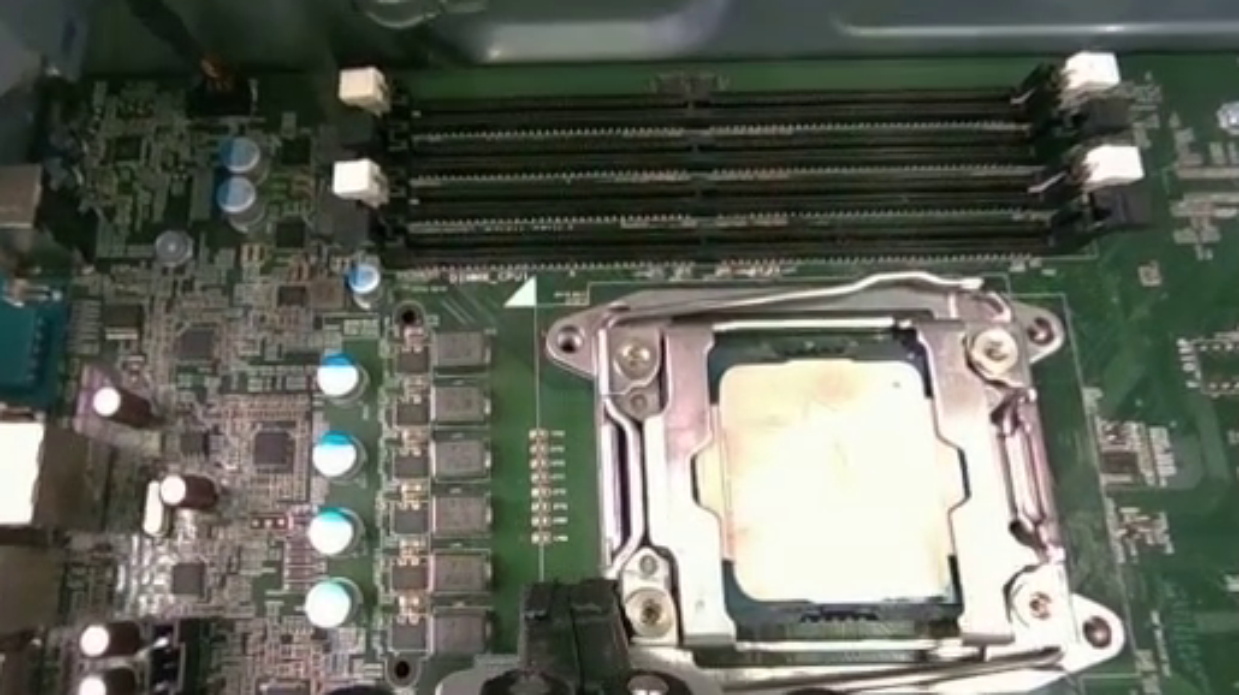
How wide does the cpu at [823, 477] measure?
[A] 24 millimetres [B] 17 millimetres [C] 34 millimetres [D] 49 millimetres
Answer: D
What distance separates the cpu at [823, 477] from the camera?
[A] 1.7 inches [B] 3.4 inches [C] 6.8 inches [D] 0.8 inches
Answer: C
